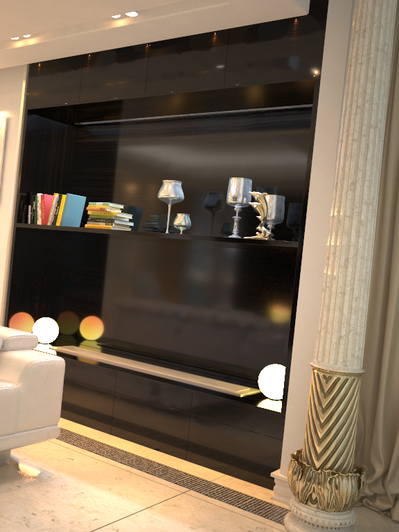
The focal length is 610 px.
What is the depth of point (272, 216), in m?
3.870
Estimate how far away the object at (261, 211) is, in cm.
372.3
